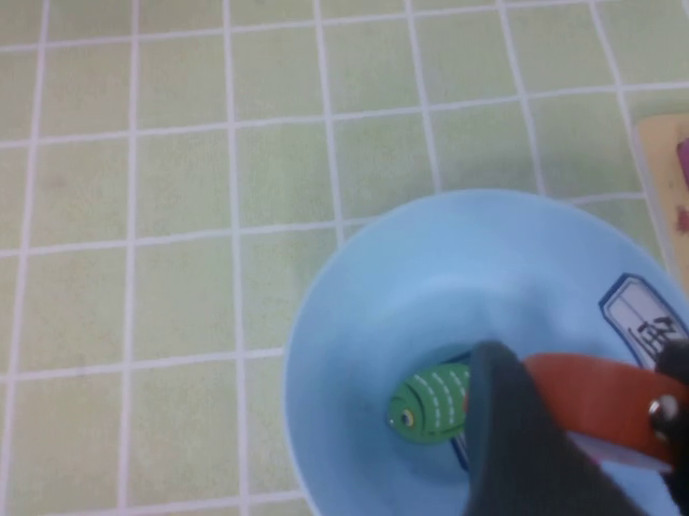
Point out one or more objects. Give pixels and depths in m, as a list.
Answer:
- green fish (432, 401): 0.212 m

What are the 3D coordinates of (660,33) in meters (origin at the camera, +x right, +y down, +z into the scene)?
(0.139, -0.100, 0.281)

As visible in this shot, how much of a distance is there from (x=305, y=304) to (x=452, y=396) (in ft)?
0.198

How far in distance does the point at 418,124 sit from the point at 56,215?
0.484 ft

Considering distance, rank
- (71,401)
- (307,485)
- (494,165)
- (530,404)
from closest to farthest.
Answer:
(530,404), (307,485), (71,401), (494,165)

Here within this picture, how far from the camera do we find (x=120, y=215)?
0.253 metres

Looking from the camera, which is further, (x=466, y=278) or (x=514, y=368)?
(x=466, y=278)

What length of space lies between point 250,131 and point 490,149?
0.097 meters

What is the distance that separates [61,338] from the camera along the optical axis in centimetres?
23.5

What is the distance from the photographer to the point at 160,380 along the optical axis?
0.748 ft

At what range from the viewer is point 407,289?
0.741ft

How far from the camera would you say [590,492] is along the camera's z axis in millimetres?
69

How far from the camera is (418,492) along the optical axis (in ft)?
0.676

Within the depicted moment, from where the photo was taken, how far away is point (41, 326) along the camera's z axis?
23.6cm

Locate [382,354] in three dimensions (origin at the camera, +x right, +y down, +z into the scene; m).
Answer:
(0.016, 0.030, 0.222)

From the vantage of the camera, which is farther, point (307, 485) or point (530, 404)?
point (307, 485)

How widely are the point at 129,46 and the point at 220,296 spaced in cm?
12.5

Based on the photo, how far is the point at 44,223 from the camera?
253 millimetres
